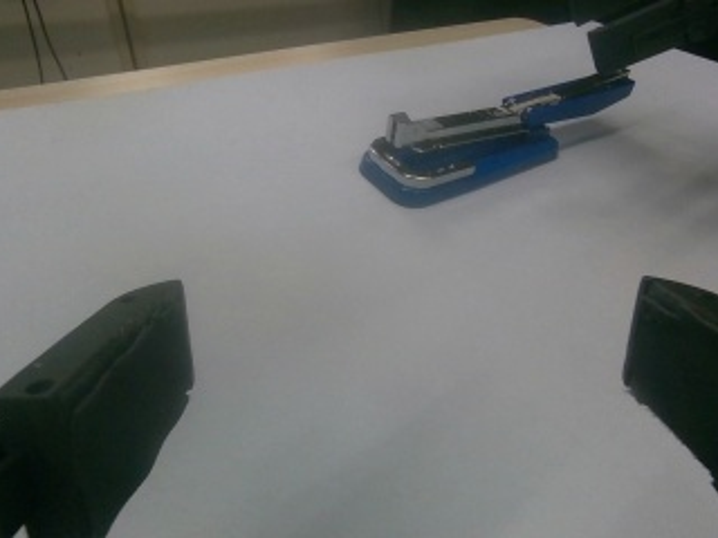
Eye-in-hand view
far object the spot at (380, 516) vs the spot at (712, 207):
the spot at (712, 207)
the spot at (378, 32) farther than the stapler at (467, 153) by:
146cm
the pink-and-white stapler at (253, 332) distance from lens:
no pink-and-white stapler in view
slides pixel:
not in this picture
the spot at (234, 25) vs the spot at (229, 411) farther:
the spot at (234, 25)
